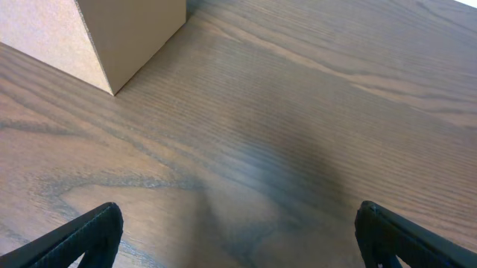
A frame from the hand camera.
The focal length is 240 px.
Query: how far left or right do the fingers have to go to be in line with the cardboard box located at (95, 37)
Answer in m.
Result: left by 0.102 meters
Query: Would the hand remain short of the cardboard box located at (95, 37) following a 0.18 meters forward move along its axis? Return a boolean.
Result: false
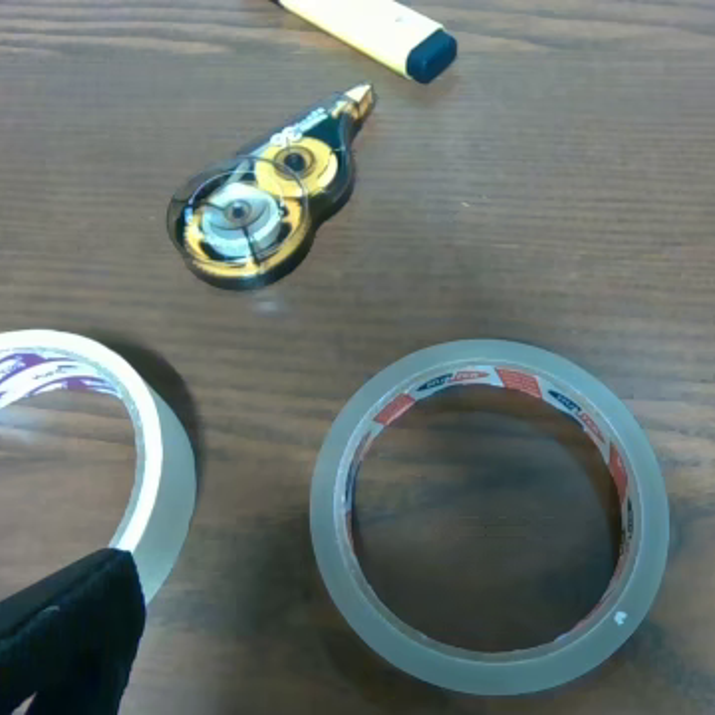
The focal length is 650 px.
Query: how far left or right do the fingers have to go to be in line with the white tape roll located at (10, 366)
Answer in m.
Result: left by 0.123 meters
Query: Would the hand remain short of the white tape roll located at (10, 366) following a 0.06 meters forward move along its axis? Return a boolean.
Result: true
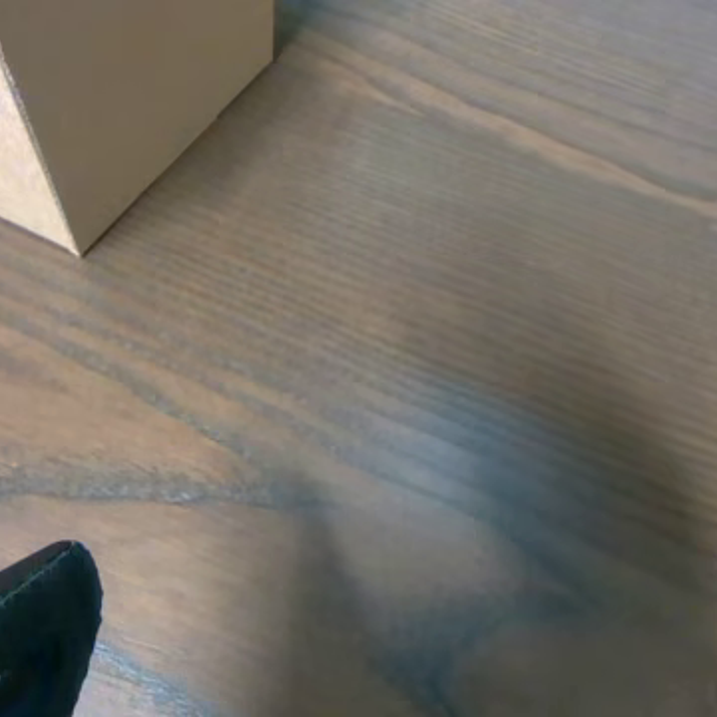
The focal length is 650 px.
Query: how far left or right do the fingers have to go to be in line with the cardboard box located at (32, 100)
Answer in m.
Result: left by 0.101 meters
Query: Would the hand remain short of the cardboard box located at (32, 100) following a 0.2 meters forward move along its axis? Return a boolean.
Result: false
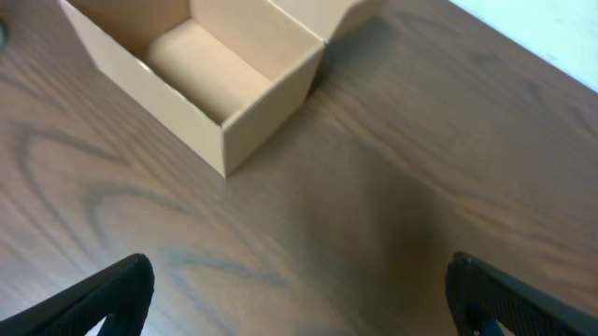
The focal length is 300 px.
Query: how far left or right do the fingers have to go to be in line with the cardboard box located at (212, 60)
Answer in m.
Result: left by 0.105 meters
Query: Would the hand remain short of the cardboard box located at (212, 60) following a 0.18 meters forward move along its axis? Return a boolean.
Result: true
